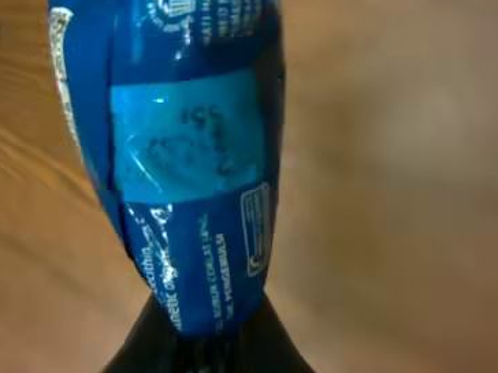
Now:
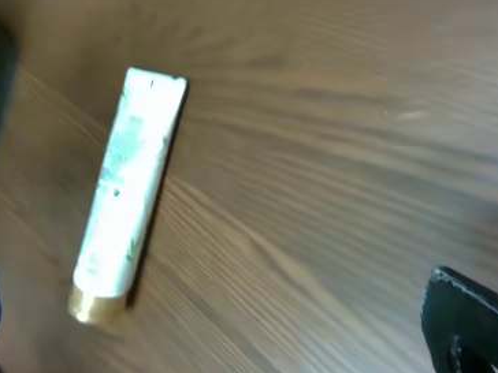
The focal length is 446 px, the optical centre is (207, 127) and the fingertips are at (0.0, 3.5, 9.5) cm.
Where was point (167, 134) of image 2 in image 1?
out of view
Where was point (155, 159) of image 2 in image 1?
out of view
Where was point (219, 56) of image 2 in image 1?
[30, 1]
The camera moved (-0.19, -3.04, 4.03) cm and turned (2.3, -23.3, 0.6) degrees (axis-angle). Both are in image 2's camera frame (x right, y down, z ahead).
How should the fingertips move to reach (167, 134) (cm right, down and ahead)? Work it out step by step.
In image 1: out of view, so can't triangulate
Estimated depth ≈ 36.0 cm
Right of the camera = (x - centre x) * depth / focal length = (167 - 207) * 36.0 / 446 = -3.2 cm
Down from the camera = (y - centre y) * depth / focal length = (134 - 127) * 36.0 / 446 = 0.6 cm
Offset = (right, down, depth) - fingertips = (-3.2, 0.6, 36.0) - (0.0, 3.5, 9.5) = (-3.2, -2.9, 26.5) cm
Between the fingers? no
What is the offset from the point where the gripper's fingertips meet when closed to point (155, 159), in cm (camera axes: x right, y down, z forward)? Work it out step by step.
In image 1: out of view, so can't triangulate
Estimated depth ≈ 36.0 cm
Right of the camera = (x - centre x) * depth / focal length = (155 - 207) * 36.0 / 446 = -4.2 cm
Down from the camera = (y - centre y) * depth / focal length = (159 - 127) * 36.0 / 446 = 2.6 cm
Offset = (right, down, depth) - fingertips = (-4.2, 2.6, 36.0) - (0.0, 3.5, 9.5) = (-4.2, -0.9, 26.5) cm
Between the fingers? no
